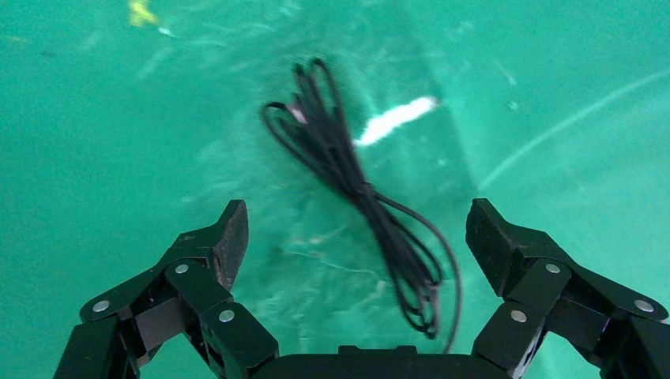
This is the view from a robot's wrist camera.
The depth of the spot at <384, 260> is 18.4 centimetres.
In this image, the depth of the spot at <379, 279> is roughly 18.3 centimetres.
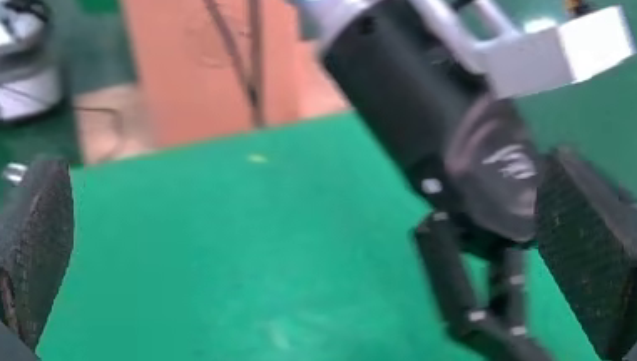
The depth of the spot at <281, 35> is 135.6 centimetres.
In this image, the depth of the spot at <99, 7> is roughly 253.0 centimetres.
